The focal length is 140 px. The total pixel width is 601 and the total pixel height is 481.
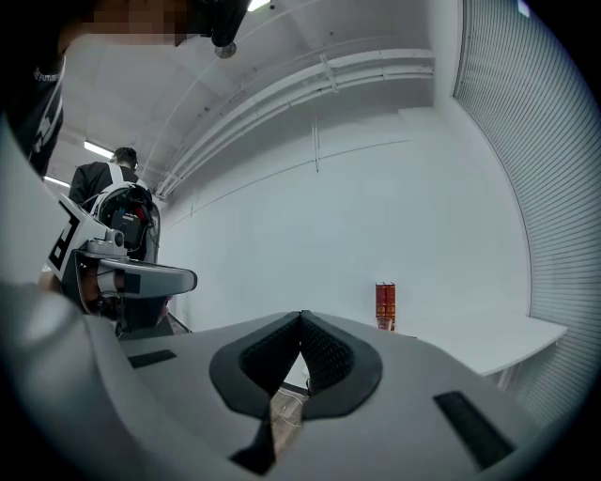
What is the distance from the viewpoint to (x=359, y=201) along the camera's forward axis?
1.006 metres

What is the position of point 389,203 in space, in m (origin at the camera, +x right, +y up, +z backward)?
(0.635, 0.266, -0.906)

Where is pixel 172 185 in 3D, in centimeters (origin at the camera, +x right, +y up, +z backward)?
(-261.4, 112.0, -220.1)

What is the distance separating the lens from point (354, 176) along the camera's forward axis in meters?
1.054

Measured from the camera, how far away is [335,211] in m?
1.072

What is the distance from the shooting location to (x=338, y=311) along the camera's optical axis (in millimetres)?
923

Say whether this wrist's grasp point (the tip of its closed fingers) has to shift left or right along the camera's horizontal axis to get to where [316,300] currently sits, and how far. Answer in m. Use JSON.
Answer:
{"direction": "right", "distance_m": 0.127}

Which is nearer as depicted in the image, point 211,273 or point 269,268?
point 269,268

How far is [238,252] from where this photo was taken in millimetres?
1452

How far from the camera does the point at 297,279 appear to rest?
43.43 inches

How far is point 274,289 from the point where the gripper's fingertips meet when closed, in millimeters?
1151

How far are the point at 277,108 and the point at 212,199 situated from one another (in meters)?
1.551

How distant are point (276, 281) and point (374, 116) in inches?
73.60

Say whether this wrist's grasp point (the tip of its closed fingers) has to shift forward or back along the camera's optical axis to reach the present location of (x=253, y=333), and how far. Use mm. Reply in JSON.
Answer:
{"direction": "back", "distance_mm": 36}

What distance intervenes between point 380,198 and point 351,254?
46.3 cm

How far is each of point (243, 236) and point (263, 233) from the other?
11.03 inches

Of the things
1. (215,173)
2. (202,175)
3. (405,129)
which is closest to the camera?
(405,129)

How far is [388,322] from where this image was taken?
58.7 centimetres

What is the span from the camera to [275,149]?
1536 millimetres

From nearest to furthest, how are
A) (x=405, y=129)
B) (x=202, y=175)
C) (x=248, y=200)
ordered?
(x=405, y=129) → (x=248, y=200) → (x=202, y=175)

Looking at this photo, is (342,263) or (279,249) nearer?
(342,263)

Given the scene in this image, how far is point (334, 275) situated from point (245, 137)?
245.6 cm

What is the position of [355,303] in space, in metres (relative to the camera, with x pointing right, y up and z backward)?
(0.373, -0.433, -0.887)

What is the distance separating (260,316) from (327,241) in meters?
0.898

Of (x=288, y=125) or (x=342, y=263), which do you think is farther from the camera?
(x=288, y=125)

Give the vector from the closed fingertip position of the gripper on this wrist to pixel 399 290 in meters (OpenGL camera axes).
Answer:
(0.644, -0.272, -0.674)

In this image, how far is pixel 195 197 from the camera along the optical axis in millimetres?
2282
